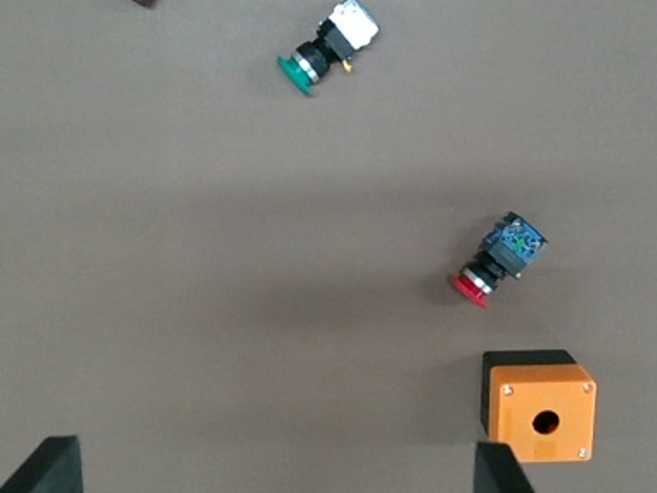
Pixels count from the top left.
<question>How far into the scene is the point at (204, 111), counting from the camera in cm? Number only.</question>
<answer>54.1</answer>
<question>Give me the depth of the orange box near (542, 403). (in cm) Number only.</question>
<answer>54.4</answer>
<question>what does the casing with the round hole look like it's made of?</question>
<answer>it looks like hard plastic.</answer>
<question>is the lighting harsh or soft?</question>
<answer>pretty soft, with faint shadows</answer>
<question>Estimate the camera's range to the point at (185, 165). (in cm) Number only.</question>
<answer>55.2</answer>
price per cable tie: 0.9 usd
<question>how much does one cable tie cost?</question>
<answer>0.9 usd</answer>
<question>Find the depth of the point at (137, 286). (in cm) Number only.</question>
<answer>57.9</answer>
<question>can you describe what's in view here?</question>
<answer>a plain grey-brown surface is seen from above with a few parts spread out on it. there are two push-button style switches, one with a green head and one with a red head, plus an orange and black box with a round hole in it. two dark gripper fingers poke in at the bottom edge.</answer>
